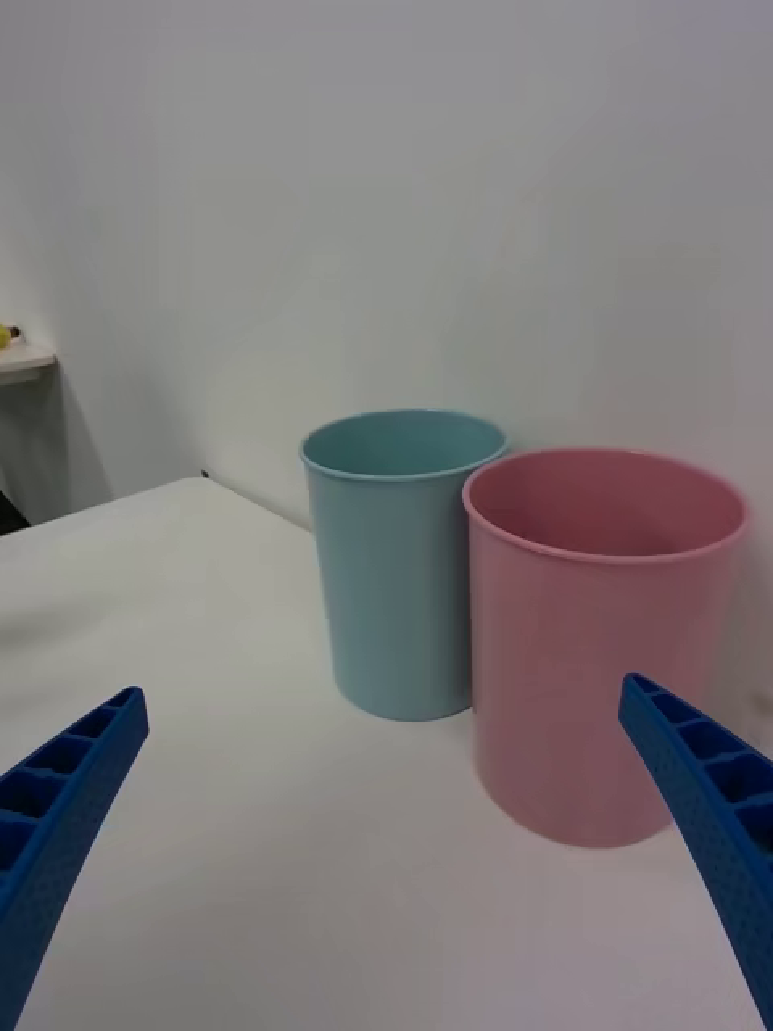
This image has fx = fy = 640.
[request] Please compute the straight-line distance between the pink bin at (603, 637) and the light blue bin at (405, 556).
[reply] 0.158 m
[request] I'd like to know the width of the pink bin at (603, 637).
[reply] 0.147 m
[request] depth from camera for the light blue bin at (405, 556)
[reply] 0.455 m
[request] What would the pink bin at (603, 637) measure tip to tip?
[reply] 0.267 m
